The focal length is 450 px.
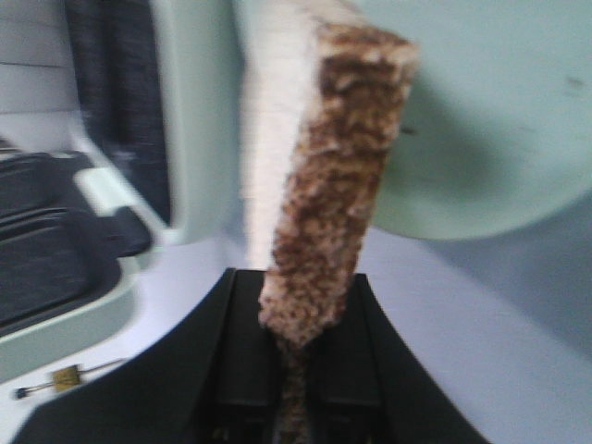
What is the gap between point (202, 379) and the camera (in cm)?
7.0

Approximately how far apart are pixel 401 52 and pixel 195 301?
0.37m

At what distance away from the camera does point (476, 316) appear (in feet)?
0.55

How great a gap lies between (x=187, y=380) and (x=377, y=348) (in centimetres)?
3.4

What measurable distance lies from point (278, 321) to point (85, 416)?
36 mm

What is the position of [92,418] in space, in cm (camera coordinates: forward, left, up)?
(6.2, 2.7, -2.9)

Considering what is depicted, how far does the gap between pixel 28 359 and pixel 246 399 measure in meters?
0.20

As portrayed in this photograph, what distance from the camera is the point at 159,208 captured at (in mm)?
265

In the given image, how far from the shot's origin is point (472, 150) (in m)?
0.15

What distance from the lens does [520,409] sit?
159 mm

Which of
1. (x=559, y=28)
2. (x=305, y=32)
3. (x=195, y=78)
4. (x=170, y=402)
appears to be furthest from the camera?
(x=195, y=78)

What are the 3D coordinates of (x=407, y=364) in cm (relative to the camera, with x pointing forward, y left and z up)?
(8.0, -1.9, -2.9)

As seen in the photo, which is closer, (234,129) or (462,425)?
(462,425)

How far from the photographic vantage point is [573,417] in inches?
5.66

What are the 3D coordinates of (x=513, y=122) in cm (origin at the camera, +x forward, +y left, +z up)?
(13.8, -6.5, 2.4)

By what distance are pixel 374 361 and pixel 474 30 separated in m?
0.11

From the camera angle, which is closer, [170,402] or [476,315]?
[170,402]

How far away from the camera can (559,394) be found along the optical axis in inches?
5.76

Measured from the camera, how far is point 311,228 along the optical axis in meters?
0.08

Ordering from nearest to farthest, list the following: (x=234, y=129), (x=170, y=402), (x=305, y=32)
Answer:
(x=170, y=402)
(x=305, y=32)
(x=234, y=129)

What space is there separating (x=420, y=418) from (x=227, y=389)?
31 millimetres

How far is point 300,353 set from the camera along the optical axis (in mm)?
89
